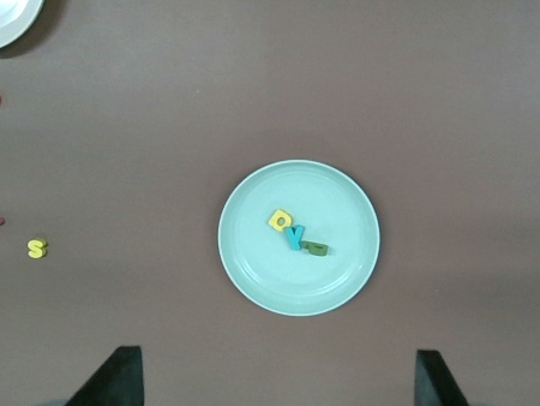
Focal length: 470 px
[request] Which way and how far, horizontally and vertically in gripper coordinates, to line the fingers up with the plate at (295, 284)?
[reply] left by 8 millimetres, then down by 112 millimetres
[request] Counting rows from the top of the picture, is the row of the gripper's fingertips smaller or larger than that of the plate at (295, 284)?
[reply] larger
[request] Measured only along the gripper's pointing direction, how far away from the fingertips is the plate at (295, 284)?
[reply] 430 millimetres
